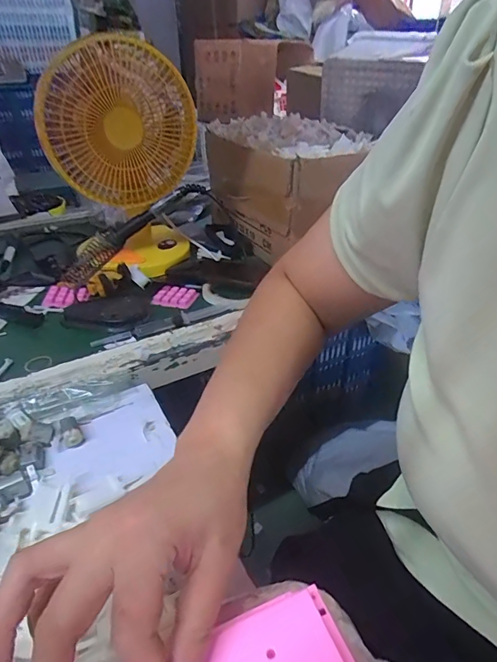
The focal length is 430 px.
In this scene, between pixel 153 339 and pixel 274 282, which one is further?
pixel 153 339

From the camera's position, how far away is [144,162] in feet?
2.126

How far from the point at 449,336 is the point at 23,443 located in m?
0.371

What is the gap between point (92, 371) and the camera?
0.480 metres

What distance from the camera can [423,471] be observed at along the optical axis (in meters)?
0.263

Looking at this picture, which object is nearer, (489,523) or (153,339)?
(489,523)

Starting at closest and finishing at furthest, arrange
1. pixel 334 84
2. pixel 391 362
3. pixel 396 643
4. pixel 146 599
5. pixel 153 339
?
pixel 146 599
pixel 396 643
pixel 153 339
pixel 334 84
pixel 391 362

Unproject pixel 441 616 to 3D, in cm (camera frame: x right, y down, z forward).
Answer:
(16.1, 23.9, 35.5)

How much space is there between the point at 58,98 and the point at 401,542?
618 millimetres

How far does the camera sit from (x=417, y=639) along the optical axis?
0.354 meters

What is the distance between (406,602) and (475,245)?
32.0 centimetres

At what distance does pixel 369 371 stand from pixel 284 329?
1.031m

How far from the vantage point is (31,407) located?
17.37 inches

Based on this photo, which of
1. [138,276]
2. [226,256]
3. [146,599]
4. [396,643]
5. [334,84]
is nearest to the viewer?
[146,599]

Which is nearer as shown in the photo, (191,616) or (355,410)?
(191,616)

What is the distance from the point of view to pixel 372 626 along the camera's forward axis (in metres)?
0.371

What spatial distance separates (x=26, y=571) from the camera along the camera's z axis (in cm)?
20.6

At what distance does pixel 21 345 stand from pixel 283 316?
36.4 cm

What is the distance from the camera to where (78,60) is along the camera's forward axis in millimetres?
523

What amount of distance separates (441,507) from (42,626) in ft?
0.709

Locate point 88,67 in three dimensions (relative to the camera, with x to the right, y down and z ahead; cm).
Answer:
(-20.7, -34.1, 55.0)

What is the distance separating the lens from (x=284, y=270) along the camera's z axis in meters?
0.402

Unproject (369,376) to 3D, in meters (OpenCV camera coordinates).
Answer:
(0.381, 0.142, 1.338)
